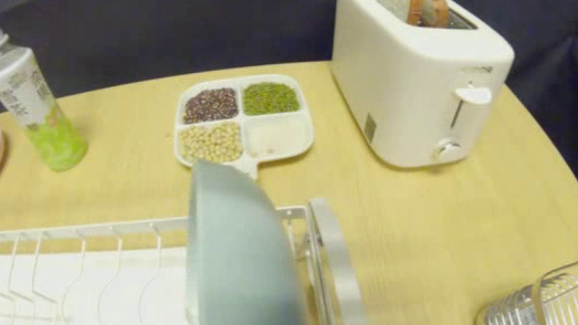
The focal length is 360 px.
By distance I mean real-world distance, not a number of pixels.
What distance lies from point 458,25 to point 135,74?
0.53 m

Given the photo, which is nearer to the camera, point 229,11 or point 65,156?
point 65,156

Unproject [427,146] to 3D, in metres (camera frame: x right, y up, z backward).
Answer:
(0.156, 0.023, -0.382)

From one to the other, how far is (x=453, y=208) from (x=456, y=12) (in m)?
0.27

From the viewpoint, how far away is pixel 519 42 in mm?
650

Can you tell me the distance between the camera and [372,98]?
40.3 centimetres

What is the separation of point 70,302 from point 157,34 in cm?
49.1

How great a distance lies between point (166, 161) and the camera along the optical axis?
1.393ft

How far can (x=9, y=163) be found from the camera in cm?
42.9

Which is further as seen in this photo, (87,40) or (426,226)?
(87,40)

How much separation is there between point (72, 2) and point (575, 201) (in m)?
0.84

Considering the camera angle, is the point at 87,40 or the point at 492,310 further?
the point at 87,40

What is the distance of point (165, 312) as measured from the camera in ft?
0.92

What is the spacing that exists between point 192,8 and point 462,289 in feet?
1.93

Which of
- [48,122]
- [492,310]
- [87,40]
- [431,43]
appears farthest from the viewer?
[87,40]

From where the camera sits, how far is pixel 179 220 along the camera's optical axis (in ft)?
0.88

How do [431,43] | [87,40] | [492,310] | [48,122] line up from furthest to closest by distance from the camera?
[87,40]
[48,122]
[431,43]
[492,310]

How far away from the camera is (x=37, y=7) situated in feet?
1.42

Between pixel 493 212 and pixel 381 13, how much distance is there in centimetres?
29.0

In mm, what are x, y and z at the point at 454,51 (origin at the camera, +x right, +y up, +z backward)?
(156, 124, -295)

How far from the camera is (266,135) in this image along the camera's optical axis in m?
0.44

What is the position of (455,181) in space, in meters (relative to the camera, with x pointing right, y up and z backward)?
(0.209, -0.023, -0.411)

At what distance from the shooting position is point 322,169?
16.69 inches
